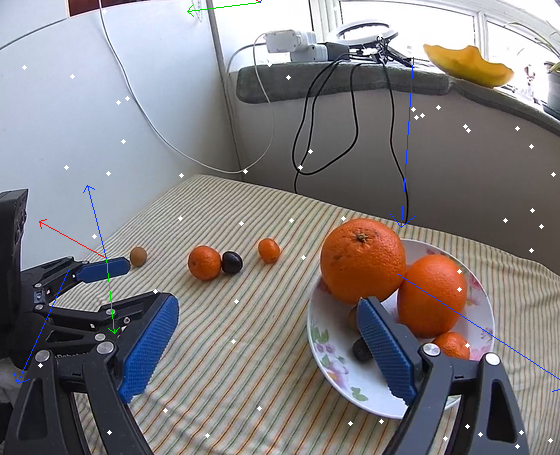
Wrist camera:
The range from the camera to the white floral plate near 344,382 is fifteen centimetres.
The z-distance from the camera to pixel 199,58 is forty-one centimetres.
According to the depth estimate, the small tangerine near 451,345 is thirteen centimetres from the camera.
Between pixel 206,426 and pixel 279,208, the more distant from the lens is pixel 279,208.
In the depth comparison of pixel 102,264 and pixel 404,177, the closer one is pixel 102,264.
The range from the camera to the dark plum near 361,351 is seventeen centimetres.
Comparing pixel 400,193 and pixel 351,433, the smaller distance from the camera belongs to pixel 351,433.
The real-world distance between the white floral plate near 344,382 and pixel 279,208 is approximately twenty-six centimetres.
